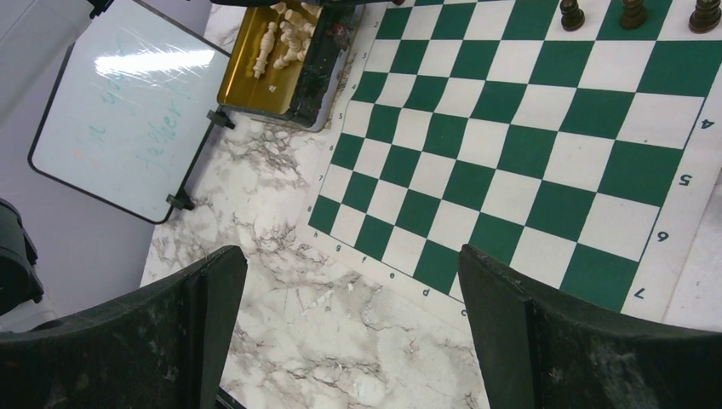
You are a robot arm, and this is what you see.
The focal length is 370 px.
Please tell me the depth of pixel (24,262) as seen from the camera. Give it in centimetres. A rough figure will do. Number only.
27
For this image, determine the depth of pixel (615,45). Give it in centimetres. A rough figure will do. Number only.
26
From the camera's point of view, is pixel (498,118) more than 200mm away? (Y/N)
Y.
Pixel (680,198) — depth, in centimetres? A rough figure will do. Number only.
23
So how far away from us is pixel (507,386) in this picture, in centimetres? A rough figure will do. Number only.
10
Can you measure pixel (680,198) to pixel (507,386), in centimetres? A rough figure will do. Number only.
21
